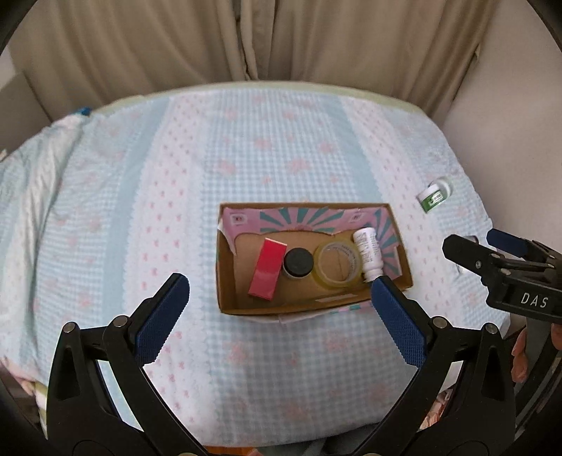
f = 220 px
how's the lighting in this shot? soft, fairly even indoor light
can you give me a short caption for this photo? a robot gripper hovers over a patchwork bedspread with an open box of small items on it.
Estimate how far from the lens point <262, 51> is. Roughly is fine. approximately 26 inches
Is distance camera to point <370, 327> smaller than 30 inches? yes
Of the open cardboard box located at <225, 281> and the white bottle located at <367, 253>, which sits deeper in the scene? the white bottle
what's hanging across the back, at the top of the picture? beige curtains
